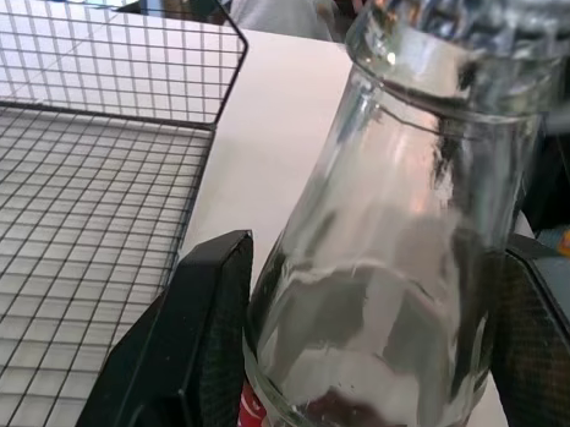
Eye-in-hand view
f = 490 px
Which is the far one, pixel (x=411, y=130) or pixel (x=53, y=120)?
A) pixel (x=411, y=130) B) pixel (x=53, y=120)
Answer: B
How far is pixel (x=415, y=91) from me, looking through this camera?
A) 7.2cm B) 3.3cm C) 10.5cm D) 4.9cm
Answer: A
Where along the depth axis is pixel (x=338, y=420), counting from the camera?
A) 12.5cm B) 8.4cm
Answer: B
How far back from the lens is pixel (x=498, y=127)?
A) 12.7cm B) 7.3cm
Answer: B
